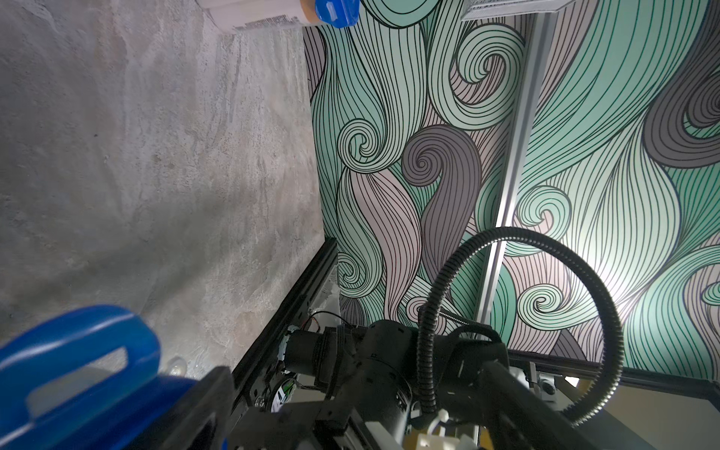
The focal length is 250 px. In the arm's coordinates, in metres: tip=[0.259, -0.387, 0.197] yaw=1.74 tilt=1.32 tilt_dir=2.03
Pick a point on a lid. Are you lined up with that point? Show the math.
Lid: pixel (343, 19)
Spot straight below the gripper: (27, 306)
Error right in the image: about 0.171 m
Error up in the image: about 0.203 m
Image right, in the arm's axes = (cos(yaw), sin(yaw)) = (cos(1.74), sin(1.74)) = (-0.168, 0.986)
Image up, in the arm's axes = (-sin(yaw), cos(yaw)) = (-0.986, -0.168)
Move = error right * image right + error up * image up = 0.171 * (-0.168, 0.986) + 0.203 * (-0.986, -0.168) = (-0.229, 0.135) m
Target = tip + move = (0.259, -0.387) + (-0.229, 0.135) = (0.030, -0.252) m
Length of the move = sqrt((-0.229)^2 + 0.135^2) = 0.266 m
Lined up (within 0.02 m)? 0.266 >= 0.02, so no
